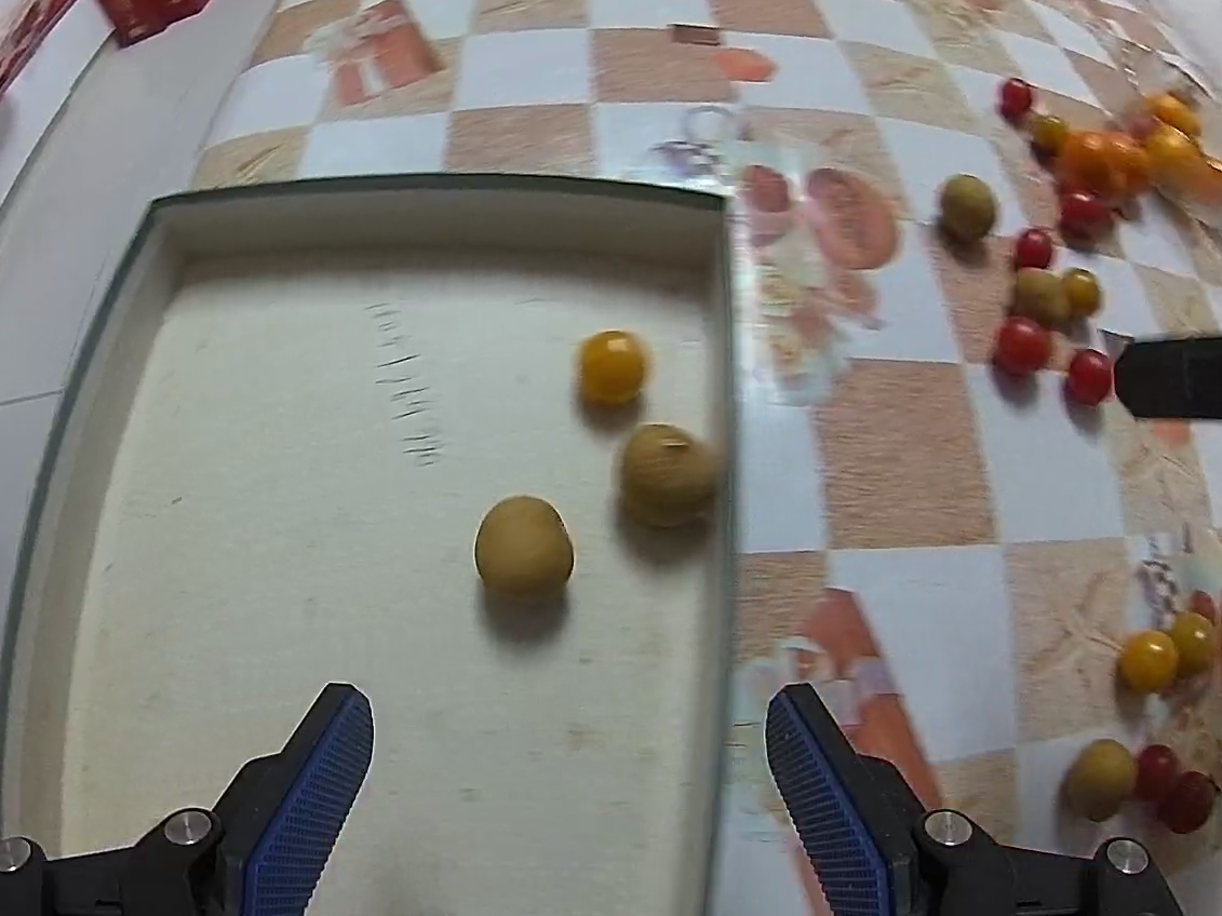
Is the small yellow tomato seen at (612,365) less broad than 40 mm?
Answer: Yes.
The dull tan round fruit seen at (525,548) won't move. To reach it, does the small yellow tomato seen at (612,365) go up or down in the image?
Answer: Down.
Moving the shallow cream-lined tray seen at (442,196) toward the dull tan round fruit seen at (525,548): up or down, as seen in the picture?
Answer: Down.
